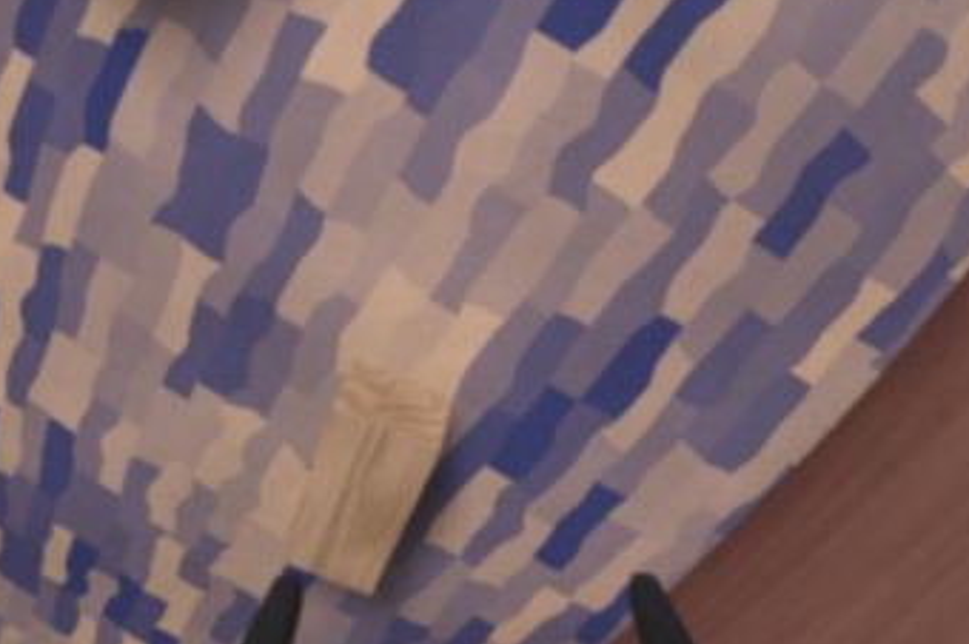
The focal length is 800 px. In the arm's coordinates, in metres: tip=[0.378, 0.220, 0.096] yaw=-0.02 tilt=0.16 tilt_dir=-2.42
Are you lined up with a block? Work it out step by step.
Block: at (366, 477)
Where the gripper would land: (506, 326)
Gap right in the image ≈ -0.032 m
Gap up in the image ≈ -0.032 m
Image right, in the arm's axes = (cos(yaw), sin(yaw)) = (cos(-0.02), sin(-0.02)) = (1.000, -0.020)
Image up, in the arm's axes = (-sin(yaw), cos(yaw)) = (0.020, 1.000)
Move = gap right × image right + gap up × image up = -0.032 × (1.000, -0.020) + (-0.032) × (0.020, 1.000) = (-0.033, -0.031) m
Target = tip + move = (0.378, 0.220) + (-0.033, -0.031) = (0.345, 0.189) m
Distance to move = √((-0.033)² + (-0.031)²) = 0.045 m
Lined up (within 0.02 m)? 0.045 ≥ 0.02, so no
